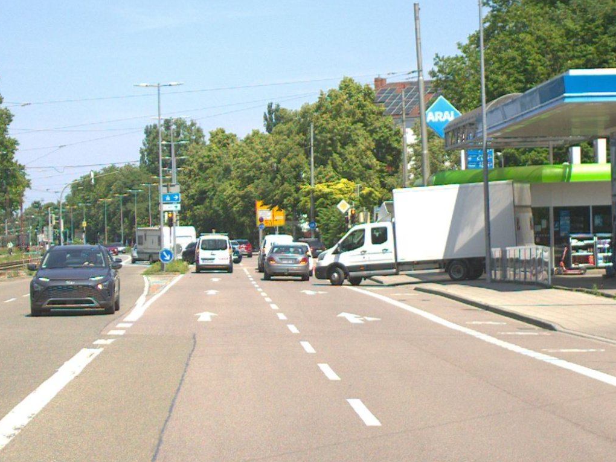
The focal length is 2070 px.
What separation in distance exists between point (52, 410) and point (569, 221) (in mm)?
61748

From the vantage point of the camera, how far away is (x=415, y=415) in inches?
712

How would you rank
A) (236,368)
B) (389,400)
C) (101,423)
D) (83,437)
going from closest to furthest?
1. (83,437)
2. (101,423)
3. (389,400)
4. (236,368)

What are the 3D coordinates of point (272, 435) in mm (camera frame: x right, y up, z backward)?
(-271, -1567, -15935)

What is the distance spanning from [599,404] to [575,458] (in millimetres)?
5263

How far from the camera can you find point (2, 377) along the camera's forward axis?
2276cm

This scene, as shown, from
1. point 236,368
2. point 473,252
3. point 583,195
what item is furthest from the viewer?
point 583,195

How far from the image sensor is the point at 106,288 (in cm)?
4304

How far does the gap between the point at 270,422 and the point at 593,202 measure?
6277 cm

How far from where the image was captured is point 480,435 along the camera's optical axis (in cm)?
1613

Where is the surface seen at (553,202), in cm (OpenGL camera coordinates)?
(938, 110, -7936)

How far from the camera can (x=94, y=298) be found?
4307 cm

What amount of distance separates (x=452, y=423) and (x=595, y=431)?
1.30 metres

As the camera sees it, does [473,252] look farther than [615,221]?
No

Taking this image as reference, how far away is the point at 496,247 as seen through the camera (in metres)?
72.1

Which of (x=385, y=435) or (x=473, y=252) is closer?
(x=385, y=435)

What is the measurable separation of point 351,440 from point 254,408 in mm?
2999

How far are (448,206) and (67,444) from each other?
5794 centimetres

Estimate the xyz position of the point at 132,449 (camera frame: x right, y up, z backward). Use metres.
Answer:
(-1.26, -1.56, -14.81)

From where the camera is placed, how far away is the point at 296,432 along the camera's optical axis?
16247 mm

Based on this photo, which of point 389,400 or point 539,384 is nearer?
point 389,400

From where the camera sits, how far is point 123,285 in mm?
43407

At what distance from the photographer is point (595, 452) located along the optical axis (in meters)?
14.9
